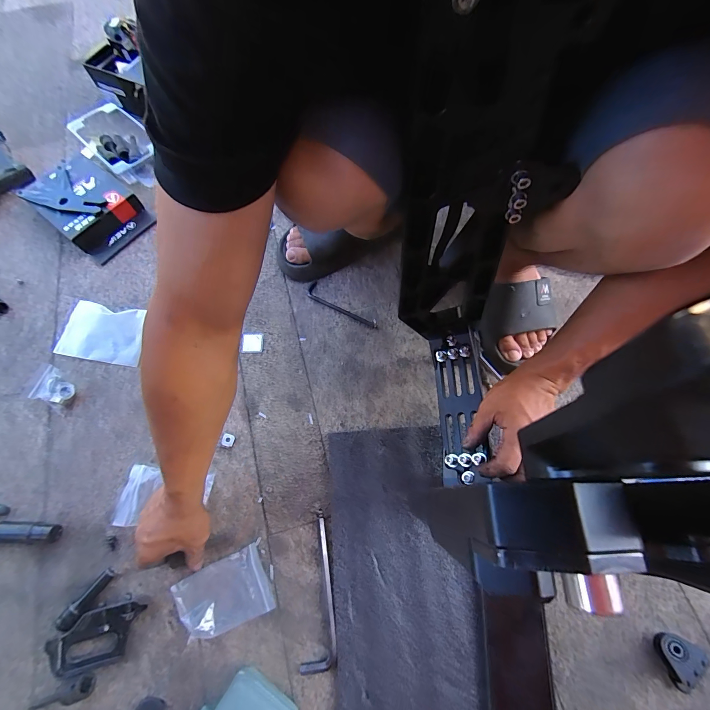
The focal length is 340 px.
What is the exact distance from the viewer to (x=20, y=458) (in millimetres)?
502

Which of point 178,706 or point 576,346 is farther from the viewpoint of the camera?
point 178,706

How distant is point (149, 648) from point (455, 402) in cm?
48.6

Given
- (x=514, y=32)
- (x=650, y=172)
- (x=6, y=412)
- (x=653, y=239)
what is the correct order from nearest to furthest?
(x=514, y=32), (x=650, y=172), (x=653, y=239), (x=6, y=412)

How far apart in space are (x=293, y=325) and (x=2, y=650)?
21.90 inches

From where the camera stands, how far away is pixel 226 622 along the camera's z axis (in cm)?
42.8

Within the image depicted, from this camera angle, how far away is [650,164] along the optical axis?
0.193m

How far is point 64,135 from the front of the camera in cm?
74.4

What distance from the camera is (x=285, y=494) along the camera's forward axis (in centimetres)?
48.5

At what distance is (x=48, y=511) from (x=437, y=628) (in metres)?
0.544

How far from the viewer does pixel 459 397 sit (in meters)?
0.449

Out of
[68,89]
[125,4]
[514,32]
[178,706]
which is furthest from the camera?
[125,4]

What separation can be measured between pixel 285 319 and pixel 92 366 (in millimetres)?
320

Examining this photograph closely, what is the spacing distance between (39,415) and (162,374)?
16.11 inches

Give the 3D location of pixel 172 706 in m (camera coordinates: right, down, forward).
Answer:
(-0.213, 0.412, 0.402)

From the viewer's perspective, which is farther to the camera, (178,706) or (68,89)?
(68,89)

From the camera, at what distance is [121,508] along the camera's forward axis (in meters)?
0.465

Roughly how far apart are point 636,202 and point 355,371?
15.69 inches

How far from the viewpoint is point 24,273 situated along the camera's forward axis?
0.624 m

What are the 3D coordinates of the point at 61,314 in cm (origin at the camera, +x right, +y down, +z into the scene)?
(-49.9, -7.0, 58.4)

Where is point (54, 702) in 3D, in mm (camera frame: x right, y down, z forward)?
(-351, 406, 400)

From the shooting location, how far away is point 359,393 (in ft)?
1.752

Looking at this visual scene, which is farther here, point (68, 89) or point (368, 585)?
point (68, 89)
